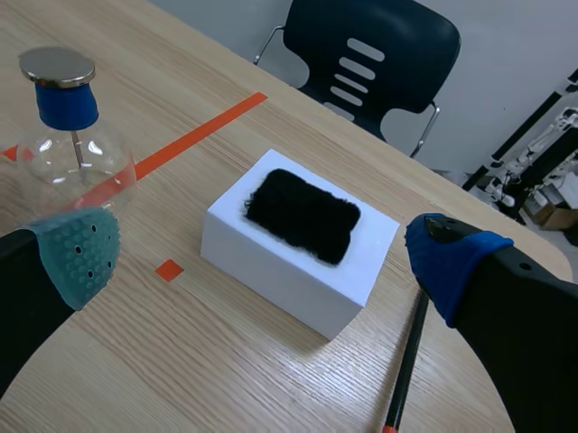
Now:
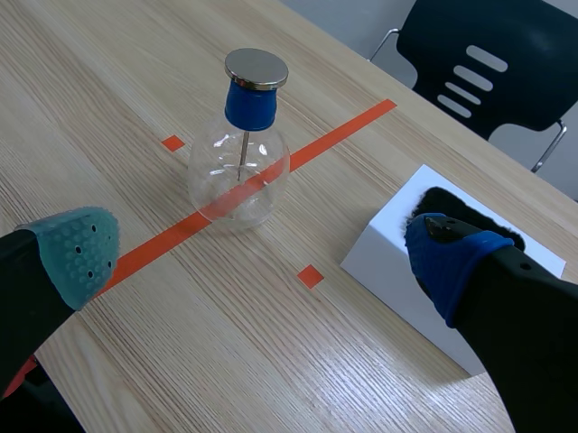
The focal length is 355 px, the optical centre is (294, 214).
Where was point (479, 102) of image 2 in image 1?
[366, 90]
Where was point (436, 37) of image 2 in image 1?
[318, 31]
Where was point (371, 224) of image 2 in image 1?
[210, 210]
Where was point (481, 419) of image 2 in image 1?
[339, 377]
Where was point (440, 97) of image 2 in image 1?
[332, 89]
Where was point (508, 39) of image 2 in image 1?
[381, 30]
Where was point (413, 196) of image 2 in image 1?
[255, 179]
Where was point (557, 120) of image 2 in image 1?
[431, 102]
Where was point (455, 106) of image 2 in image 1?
[347, 96]
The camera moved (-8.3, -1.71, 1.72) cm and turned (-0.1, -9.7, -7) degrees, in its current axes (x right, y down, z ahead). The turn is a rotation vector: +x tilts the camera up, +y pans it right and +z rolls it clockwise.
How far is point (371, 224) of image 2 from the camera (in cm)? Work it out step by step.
Same point in image 1: (210, 210)
Lens distortion: small
Without the rotation = (210, 210) rotated by (0.1, 9.7, 7) degrees = (273, 203)
Shift in x = 273 − 371 = -98 px
Pixels from centre = 273 − 294 = -21 px
Depth = (focal length × move right − pixels from centre × move ahead) / shift = (355 × (-8.3) − (-21) × 1.72) / (-98) = (-2946.5 − (-36.12)) / (-98) = -2910.38 / (-98) = 29.7 cm
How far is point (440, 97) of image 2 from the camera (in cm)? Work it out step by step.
Same point in image 1: (332, 89)
Lens distortion: small
Without the rotation = (332, 89) rotated by (0.1, 9.7, 7) degrees = (410, 93)
Shift in x = 410 − 440 = -30 px
Pixels from centre = 410 − 294 = 116 px
Depth = (focal length × move right − pixels from centre × move ahead) / shift = (355 × (-8.3) − 116 × 1.72) / (-30) = (-2946.5 − 199.52) / (-30) = -3146.02 / (-30) = 104.9 cm
